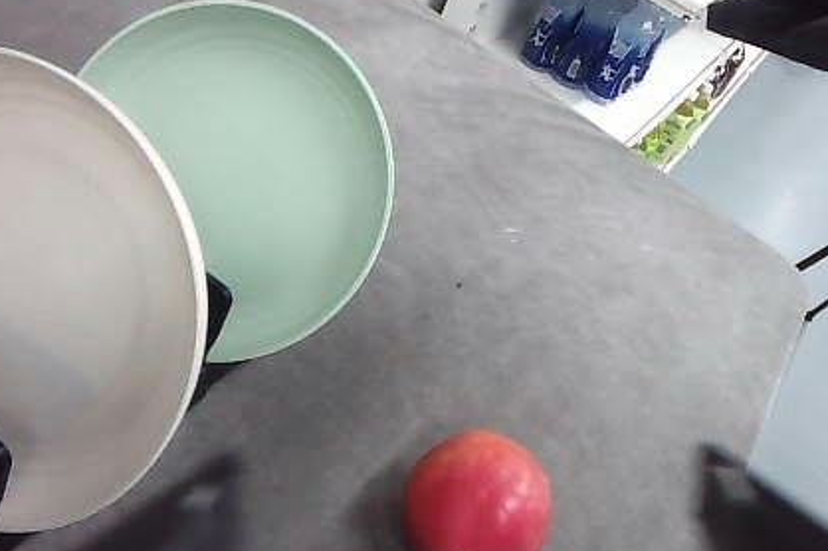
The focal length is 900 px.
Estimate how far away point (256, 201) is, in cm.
52.5
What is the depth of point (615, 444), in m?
0.627
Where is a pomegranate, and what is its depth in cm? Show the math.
Location: (476, 498)
Opposite edges: (405, 511), (549, 511)
Size in pixels = 549 − 405 = 144 px
True size ≈ 7.7 cm
Depth = focal length × true size / size in pixels = 900 × 7.7 / 144 = 48.1 cm
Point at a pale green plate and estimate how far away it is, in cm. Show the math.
Location: (264, 121)
Opposite edges: (188, 1), (332, 315)
Size in pixels = √((332 − 188)² + (315 − 1)²) = 345 px
True size ≈ 19.5 cm
Depth = focal length × true size / size in pixels = 900 × 19.5 / 345 = 50.9 cm
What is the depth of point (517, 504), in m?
0.465
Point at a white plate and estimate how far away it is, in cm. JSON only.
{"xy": [8, 238], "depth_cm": 39.9}
